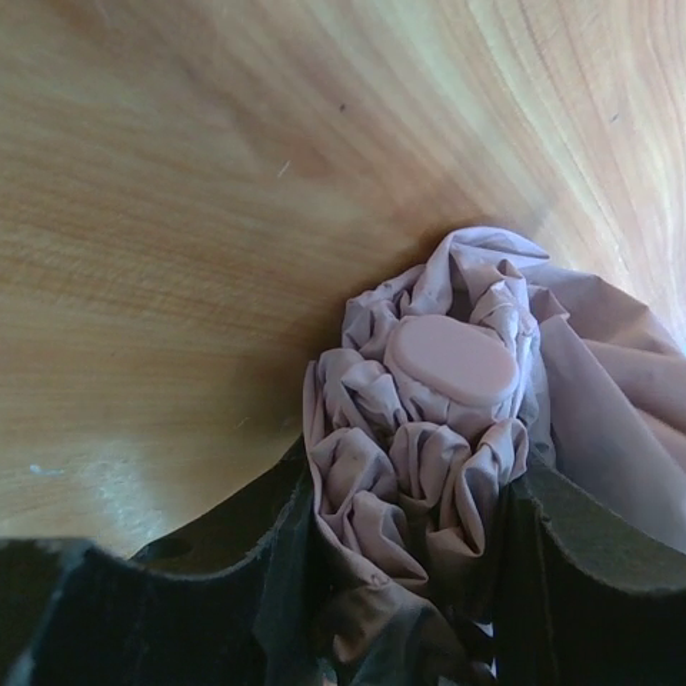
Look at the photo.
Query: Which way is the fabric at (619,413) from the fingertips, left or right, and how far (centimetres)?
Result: 4.3 cm to the right
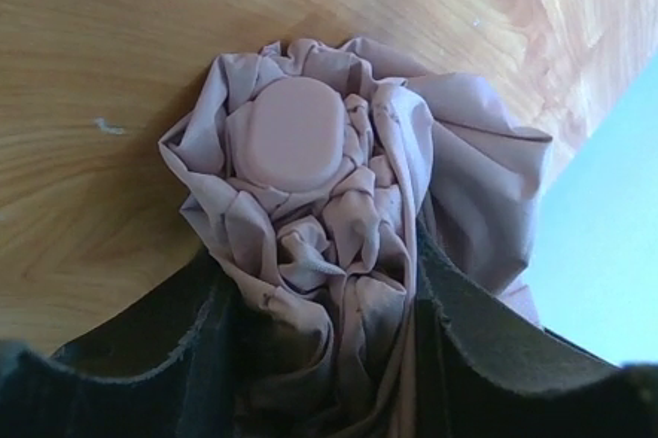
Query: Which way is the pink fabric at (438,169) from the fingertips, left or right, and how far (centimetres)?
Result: 2.4 cm to the right
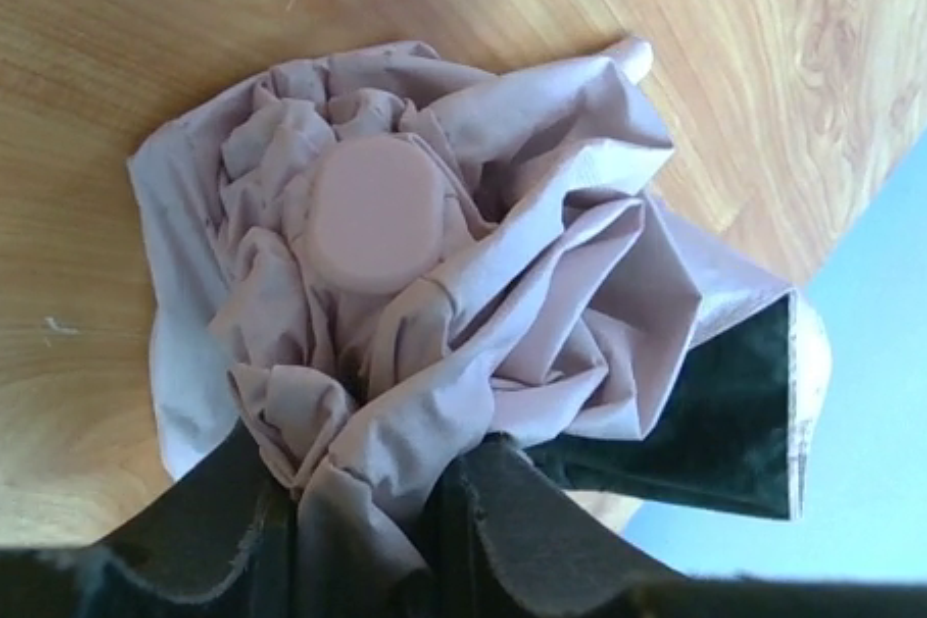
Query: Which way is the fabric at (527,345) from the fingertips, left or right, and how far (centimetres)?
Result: 2.2 cm to the right
